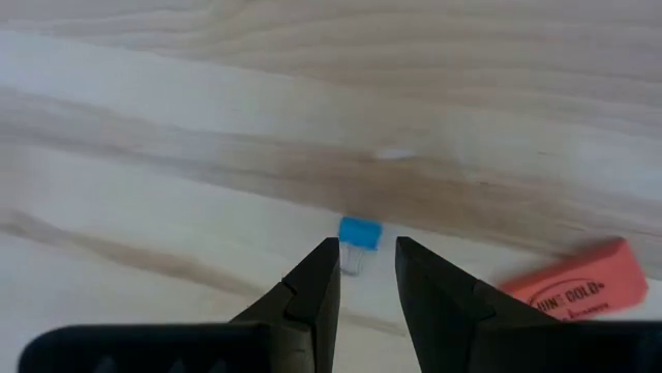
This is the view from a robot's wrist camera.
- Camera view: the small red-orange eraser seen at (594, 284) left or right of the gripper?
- Measured against the claw, the small red-orange eraser seen at (594, 284) lies right.
